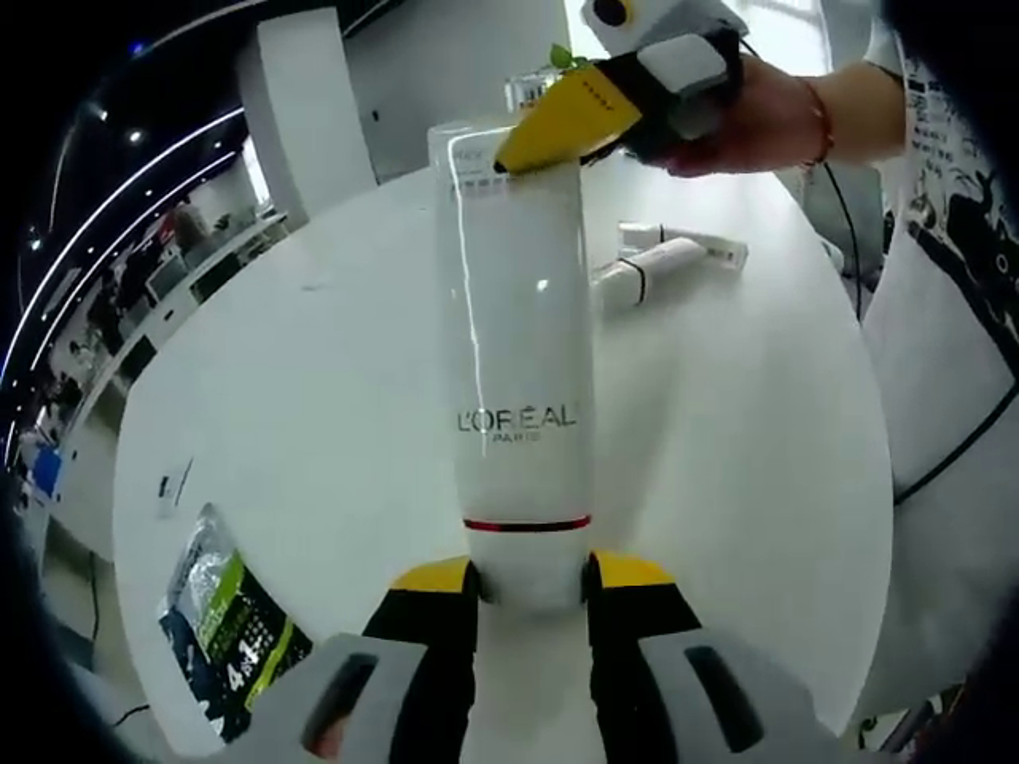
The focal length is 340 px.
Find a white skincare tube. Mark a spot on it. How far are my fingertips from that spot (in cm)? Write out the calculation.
Where the fingertips would meet: at (517, 529), depth: about 12.4 cm
White skincare tube: at (515, 282), depth: about 8.4 cm
Forward = object depth - fingertip depth = 8.4 - 12.4 = -4.0 cm
Right of the fingertips: about 0.0 cm
Down from the fingertips: about -8.1 cm
Straight-line distance = sqrt(forward^2 + right^2 + down^2) = sqrt((-4.0)^2 + 0.0^2 + (-8.1)^2) = 9.0 cm
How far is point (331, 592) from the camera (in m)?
0.119
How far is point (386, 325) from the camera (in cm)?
24.9
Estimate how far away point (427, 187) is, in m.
0.633
